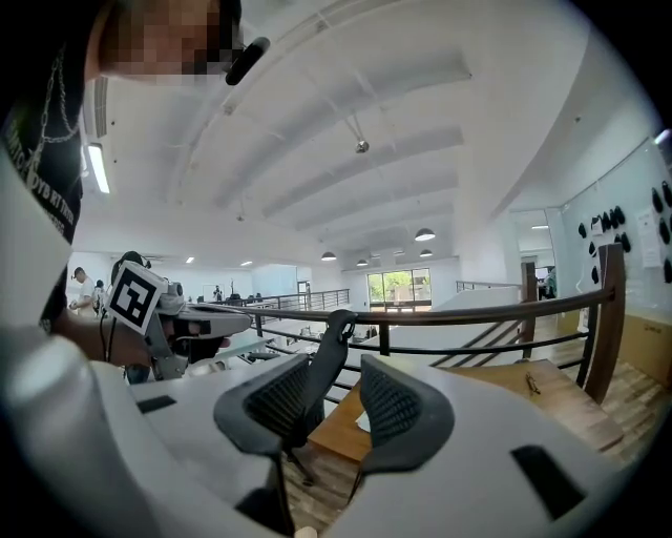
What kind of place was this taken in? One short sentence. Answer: It's a bright, open indoor workspace with a high white ceiling.
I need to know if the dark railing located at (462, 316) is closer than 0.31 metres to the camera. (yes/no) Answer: no
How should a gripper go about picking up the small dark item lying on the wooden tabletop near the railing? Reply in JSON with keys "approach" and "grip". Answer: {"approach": "come straight down from above, clear of the railing", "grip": "close gently across its narrow side"}
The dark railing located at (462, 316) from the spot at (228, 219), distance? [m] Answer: 5.65 metres
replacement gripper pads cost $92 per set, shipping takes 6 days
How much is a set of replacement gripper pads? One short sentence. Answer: A set of replacement gripper pads costs $92.
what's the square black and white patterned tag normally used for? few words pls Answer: Visual tracking and pose estimation
